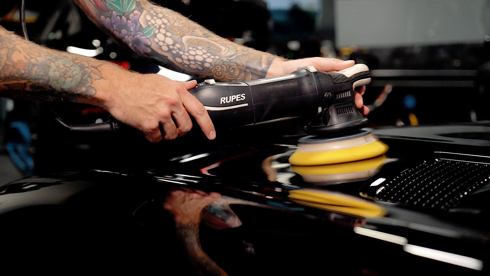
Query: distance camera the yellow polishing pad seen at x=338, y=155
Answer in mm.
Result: It's about 1008 mm away.
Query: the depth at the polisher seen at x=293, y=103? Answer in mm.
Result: I'd estimate 1044 mm.
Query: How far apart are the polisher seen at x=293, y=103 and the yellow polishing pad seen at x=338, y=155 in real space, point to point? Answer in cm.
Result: Looks like 11.2 cm.
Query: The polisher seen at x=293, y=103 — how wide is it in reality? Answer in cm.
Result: That'd be about 15.0 cm.
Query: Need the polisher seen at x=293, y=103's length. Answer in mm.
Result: I'd guess 496 mm.
